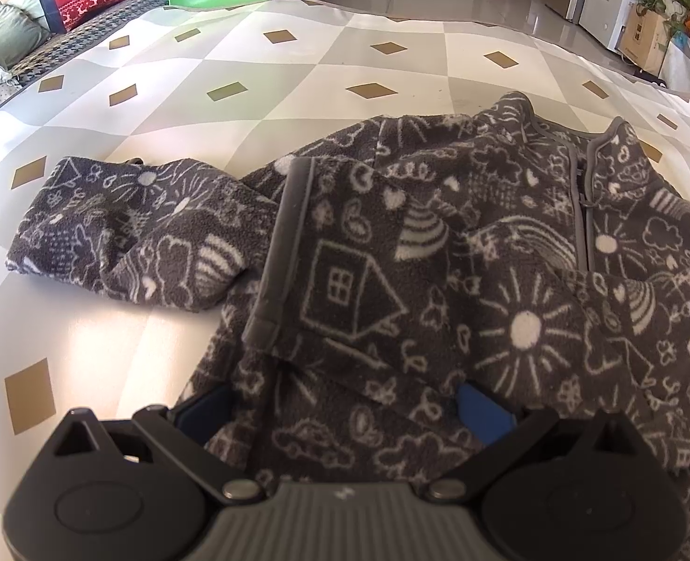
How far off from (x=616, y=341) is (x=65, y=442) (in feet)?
0.777

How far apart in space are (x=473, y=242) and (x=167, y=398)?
180 mm

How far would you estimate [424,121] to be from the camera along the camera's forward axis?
0.717 ft

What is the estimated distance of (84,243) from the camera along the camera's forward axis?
0.629ft

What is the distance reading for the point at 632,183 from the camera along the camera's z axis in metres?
0.185

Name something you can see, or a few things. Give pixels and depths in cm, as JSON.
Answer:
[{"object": "dark grey fleece jacket", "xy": [430, 272], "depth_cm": 15.4}]

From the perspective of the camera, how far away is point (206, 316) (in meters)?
0.180

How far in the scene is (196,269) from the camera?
15.7 cm

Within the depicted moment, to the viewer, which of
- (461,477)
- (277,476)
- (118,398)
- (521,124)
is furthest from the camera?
(521,124)

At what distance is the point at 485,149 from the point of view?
208mm

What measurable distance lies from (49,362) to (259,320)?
0.178 metres

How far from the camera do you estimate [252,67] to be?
0.401m

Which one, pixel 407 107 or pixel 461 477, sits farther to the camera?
pixel 407 107

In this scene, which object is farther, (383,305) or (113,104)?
(113,104)

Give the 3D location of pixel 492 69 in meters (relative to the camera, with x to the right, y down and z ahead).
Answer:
(0.207, -0.303, 0.397)

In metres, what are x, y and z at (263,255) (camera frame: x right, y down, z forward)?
(-0.038, -0.012, 0.160)

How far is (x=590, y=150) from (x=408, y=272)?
185 millimetres

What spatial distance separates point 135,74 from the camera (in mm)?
397
